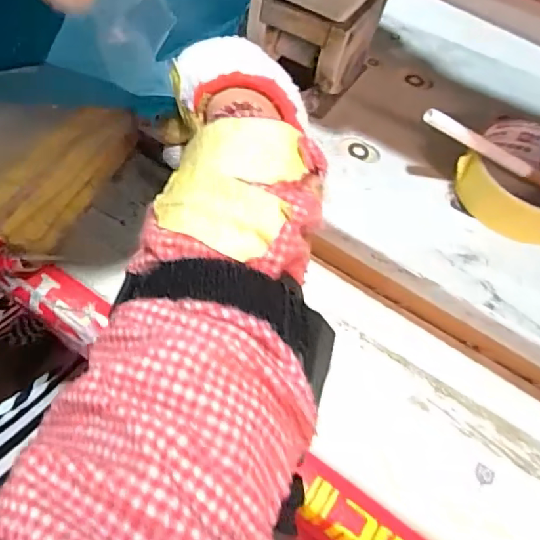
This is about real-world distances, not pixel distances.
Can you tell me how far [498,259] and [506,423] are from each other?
0.097m

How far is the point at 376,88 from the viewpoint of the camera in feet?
1.374

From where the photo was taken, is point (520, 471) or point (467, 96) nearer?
point (520, 471)

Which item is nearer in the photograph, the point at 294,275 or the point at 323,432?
the point at 294,275

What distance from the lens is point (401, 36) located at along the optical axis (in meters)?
0.459

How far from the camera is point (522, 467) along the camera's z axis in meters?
0.344

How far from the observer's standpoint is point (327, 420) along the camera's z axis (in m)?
0.332

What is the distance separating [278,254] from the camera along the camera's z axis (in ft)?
0.676

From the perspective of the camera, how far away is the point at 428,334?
377mm

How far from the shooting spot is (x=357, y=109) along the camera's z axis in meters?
0.405

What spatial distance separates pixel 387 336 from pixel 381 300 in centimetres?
2.7

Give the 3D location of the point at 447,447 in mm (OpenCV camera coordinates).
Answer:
(98, 99, 342)

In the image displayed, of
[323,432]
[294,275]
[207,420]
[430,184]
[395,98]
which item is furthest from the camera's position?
[395,98]

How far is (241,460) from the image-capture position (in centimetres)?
16.4

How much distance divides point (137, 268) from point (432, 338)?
22.8 cm

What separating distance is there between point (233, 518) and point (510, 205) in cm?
26.3

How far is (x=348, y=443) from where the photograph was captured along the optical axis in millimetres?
330

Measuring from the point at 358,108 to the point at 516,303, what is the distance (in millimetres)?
172

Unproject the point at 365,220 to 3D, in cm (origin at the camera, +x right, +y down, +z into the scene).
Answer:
(5.8, -3.4, 34.8)

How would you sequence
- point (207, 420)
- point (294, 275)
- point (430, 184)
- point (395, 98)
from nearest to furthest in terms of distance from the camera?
point (207, 420)
point (294, 275)
point (430, 184)
point (395, 98)

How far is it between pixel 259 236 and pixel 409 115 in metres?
0.253

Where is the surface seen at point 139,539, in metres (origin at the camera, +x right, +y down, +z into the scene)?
(-0.037, 0.072, 0.149)

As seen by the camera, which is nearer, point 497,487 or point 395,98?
point 497,487
